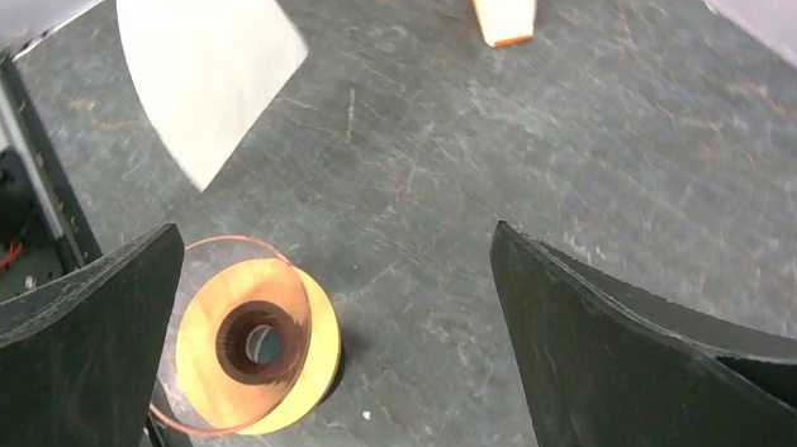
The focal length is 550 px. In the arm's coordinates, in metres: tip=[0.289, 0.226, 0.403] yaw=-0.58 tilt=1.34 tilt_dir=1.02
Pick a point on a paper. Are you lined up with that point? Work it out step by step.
Paper: pixel (212, 43)
Spot straight below the gripper: (401, 374)
Gap right in the image ≈ -0.073 m
Gap up in the image ≈ 0.130 m
Image right, in the arm's axes = (cos(yaw), sin(yaw)) = (cos(-0.58), sin(-0.58)) = (0.836, -0.548)
Image up, in the arm's axes = (-sin(yaw), cos(yaw)) = (0.548, 0.836)
Move = gap right · image right + gap up · image up = -0.073 · (0.836, -0.548) + 0.130 · (0.548, 0.836) = (0.010, 0.149) m
Target = tip + move = (0.289, 0.226) + (0.010, 0.149) = (0.299, 0.375) m
Distance to move = √(0.010² + 0.149²) = 0.149 m
Lined up (within 0.02 m)? 0.149 ≥ 0.02, so no
